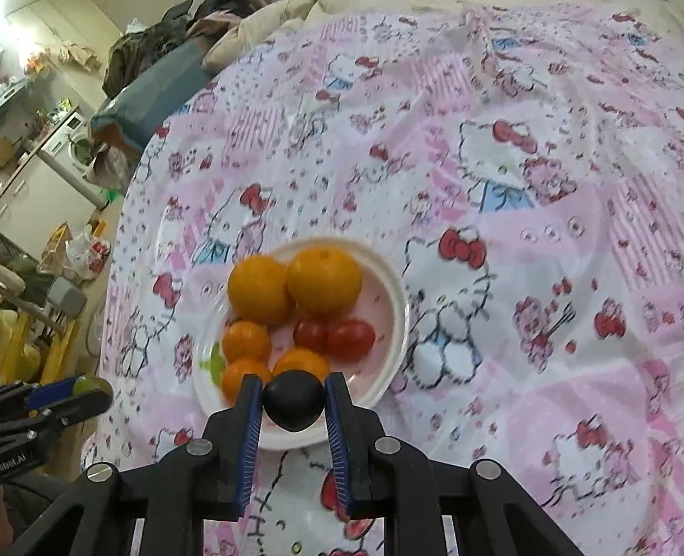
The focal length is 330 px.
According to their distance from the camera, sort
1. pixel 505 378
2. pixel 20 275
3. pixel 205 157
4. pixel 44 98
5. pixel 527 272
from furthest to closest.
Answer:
pixel 44 98 → pixel 20 275 → pixel 205 157 → pixel 527 272 → pixel 505 378

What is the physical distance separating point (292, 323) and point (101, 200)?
2.753m

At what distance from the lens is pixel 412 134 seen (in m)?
0.369

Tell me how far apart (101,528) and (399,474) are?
2.51 inches

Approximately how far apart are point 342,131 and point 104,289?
5.562ft

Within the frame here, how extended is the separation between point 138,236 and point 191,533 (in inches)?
20.96

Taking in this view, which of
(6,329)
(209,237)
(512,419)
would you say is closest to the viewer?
(512,419)

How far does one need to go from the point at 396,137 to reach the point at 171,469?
0.394m

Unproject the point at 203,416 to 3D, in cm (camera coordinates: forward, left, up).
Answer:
(27.0, 12.5, -12.8)

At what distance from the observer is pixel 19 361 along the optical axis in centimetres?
100.3

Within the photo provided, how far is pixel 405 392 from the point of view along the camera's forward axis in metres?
0.222

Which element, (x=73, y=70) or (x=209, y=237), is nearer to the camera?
(x=209, y=237)

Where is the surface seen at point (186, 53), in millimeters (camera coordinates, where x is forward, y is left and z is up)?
(635, 362, 579)

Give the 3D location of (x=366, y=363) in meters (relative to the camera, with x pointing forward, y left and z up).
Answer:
(0.252, -0.020, -0.065)

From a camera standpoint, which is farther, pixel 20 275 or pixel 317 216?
pixel 20 275

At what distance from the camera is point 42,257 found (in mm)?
1457

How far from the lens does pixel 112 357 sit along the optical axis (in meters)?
0.357

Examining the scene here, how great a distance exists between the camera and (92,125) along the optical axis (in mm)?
416

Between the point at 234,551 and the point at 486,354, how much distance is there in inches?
9.44

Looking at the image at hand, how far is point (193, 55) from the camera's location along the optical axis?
0.657 metres

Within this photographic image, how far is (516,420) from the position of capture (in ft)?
0.605

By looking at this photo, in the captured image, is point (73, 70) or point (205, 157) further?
point (73, 70)

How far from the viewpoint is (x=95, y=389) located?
0.571ft
